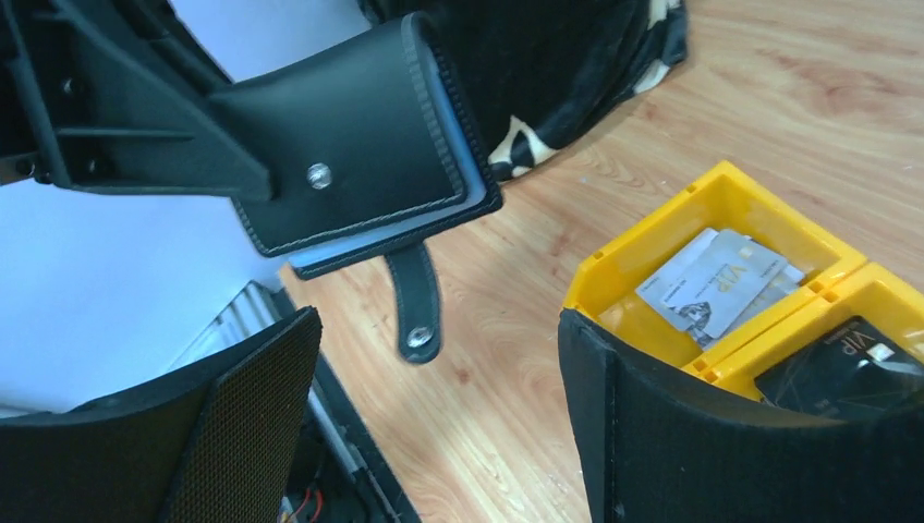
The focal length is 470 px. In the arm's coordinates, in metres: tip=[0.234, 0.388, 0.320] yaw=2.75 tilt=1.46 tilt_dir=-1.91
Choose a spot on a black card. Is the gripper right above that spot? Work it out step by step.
Black card: pixel (851, 375)
Where the gripper would land: (617, 468)
Error right in the image ≈ 0.166 m
Error up in the image ≈ 0.040 m
Image right, in the arm's axes = (cos(yaw), sin(yaw)) = (cos(2.75), sin(2.75)) = (-0.924, 0.382)
Image up, in the arm's axes = (-sin(yaw), cos(yaw)) = (-0.382, -0.924)
Move = error right × image right + error up × image up = 0.166 × (-0.924, 0.382) + 0.040 × (-0.382, -0.924) = (-0.169, 0.026) m
Target = tip + move = (0.234, 0.388) + (-0.169, 0.026) = (0.065, 0.414) m
Distance to move = √((-0.169)² + 0.026²) = 0.171 m
Lined up (within 0.02 m)? 0.171 ≥ 0.02, so no
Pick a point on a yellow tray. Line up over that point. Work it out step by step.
Yellow tray: pixel (722, 202)
Where the gripper would land: (617, 468)
Error right in the image ≈ 0.129 m
Error up in the image ≈ 0.184 m
Image right, in the arm's axes = (cos(yaw), sin(yaw)) = (cos(2.75), sin(2.75)) = (-0.924, 0.382)
Image up, in the arm's axes = (-sin(yaw), cos(yaw)) = (-0.382, -0.924)
Move = error right × image right + error up × image up = 0.129 × (-0.924, 0.382) + 0.184 × (-0.382, -0.924) = (-0.189, -0.121) m
Target = tip + move = (0.234, 0.388) + (-0.189, -0.121) = (0.045, 0.267) m
Distance to move = √((-0.189)² + (-0.121)²) = 0.224 m
Lined up already (within 0.02 m)? 0.224 ≥ 0.02, so no
